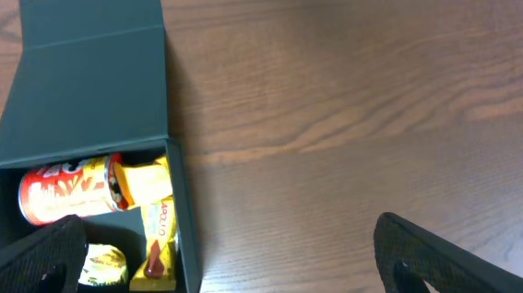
To move the view from the yellow chocolate packet at (152, 279) over to the red can at (71, 188), should the frame pan left or right?
=> Left
Sliding the red can at (71, 188) straight sideways in the image until it meets the yellow chocolate packet at (152, 279), which direction would it travel: left or right?
=> Right
With pixel rows counted downward from the top edge, which has the larger row number, the red can at (71, 188) or the lid at (85, 106)?
=> The red can
